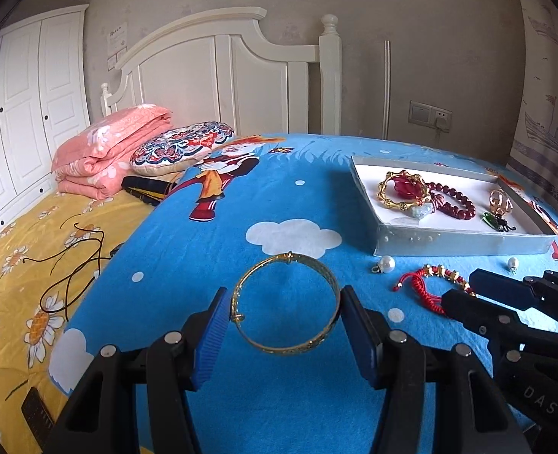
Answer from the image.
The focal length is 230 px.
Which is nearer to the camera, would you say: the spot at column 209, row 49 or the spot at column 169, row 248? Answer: the spot at column 169, row 248
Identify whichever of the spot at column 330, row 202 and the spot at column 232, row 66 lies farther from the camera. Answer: the spot at column 232, row 66
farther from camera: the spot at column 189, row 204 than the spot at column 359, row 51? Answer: no
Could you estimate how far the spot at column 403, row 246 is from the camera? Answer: around 180 millimeters
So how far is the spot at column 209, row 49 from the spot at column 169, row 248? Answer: around 1001 millimeters
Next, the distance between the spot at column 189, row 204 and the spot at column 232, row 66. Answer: around 829 millimeters
